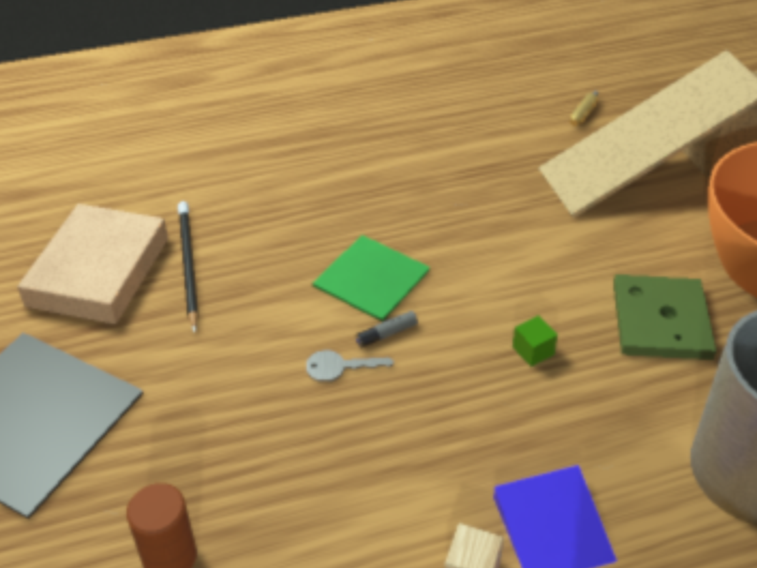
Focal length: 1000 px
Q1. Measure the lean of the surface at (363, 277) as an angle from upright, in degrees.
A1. ~90 deg

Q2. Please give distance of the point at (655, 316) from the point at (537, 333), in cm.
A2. ~9 cm

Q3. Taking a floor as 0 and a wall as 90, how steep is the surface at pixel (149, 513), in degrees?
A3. ~0 deg

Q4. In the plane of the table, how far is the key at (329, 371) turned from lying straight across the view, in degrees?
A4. ~13 deg

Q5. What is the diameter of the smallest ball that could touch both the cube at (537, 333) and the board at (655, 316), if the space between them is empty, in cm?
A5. ~5 cm

